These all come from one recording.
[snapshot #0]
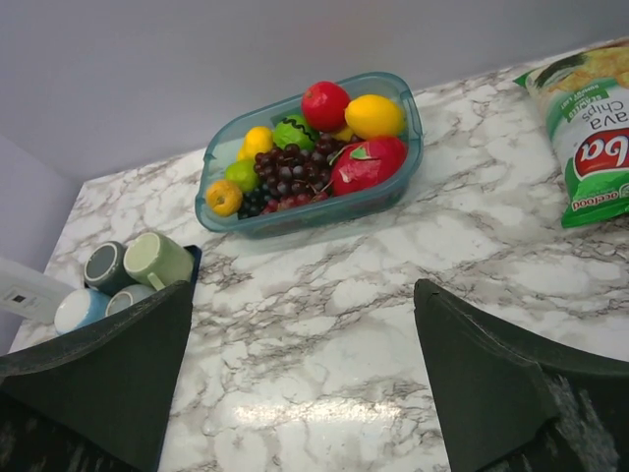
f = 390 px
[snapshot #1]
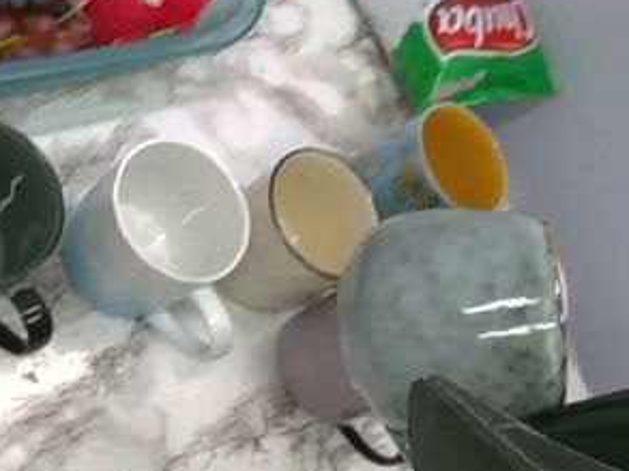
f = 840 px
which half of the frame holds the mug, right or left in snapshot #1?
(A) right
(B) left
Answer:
(B)
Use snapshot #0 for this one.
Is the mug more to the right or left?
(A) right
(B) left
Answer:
(B)
